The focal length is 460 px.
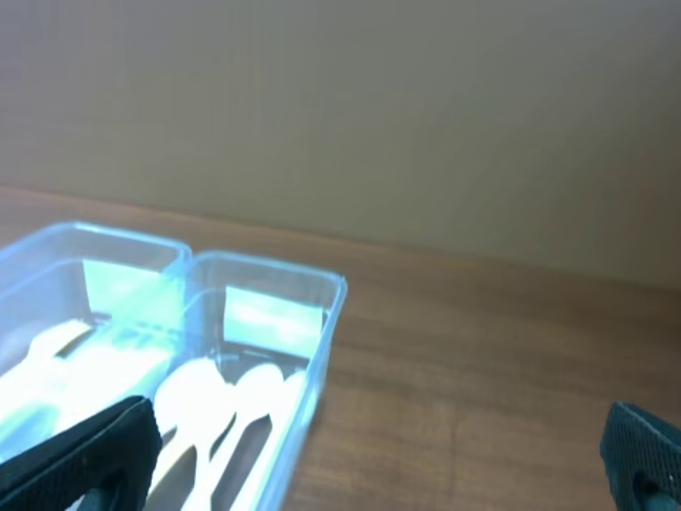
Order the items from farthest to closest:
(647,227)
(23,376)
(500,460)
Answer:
(647,227) → (23,376) → (500,460)

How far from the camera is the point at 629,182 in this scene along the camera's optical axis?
55.7 cm

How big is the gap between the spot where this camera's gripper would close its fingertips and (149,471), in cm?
4.7

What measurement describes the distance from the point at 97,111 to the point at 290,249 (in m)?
0.32

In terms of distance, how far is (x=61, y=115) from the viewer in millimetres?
662

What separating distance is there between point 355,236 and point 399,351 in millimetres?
248

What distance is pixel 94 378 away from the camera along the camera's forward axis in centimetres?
39.1

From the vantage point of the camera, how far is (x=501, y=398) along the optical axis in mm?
411

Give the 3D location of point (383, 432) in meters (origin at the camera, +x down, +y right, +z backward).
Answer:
(0.143, 0.036, -0.370)

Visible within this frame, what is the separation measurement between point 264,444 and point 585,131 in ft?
1.64

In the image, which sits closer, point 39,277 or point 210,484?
point 210,484

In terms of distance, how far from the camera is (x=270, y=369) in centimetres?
42.0

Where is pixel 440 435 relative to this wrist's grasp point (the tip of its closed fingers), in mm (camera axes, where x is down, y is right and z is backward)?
(112, 74, -275)

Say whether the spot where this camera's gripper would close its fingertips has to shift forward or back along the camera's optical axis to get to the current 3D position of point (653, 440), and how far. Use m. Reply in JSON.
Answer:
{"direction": "back", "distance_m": 0.021}

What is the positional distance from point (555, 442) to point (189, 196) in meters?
0.56

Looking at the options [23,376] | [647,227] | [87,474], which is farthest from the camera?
[647,227]

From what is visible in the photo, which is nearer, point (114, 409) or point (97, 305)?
point (114, 409)

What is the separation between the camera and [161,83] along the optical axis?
2.009 ft

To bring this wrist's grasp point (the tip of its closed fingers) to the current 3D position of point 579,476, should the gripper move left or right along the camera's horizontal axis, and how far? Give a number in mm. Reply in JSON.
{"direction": "right", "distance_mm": 178}

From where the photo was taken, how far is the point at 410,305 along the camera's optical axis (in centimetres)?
52.9

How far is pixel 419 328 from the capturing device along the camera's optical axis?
49.2 centimetres

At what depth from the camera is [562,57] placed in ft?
1.65

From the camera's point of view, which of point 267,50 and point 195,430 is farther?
point 267,50

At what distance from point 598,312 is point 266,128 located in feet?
1.60

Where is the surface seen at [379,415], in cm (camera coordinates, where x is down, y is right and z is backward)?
(13.4, 3.4, -38.6)

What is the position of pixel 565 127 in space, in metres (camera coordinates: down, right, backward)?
(-0.158, 0.276, -0.540)

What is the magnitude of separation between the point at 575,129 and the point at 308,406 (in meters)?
0.45
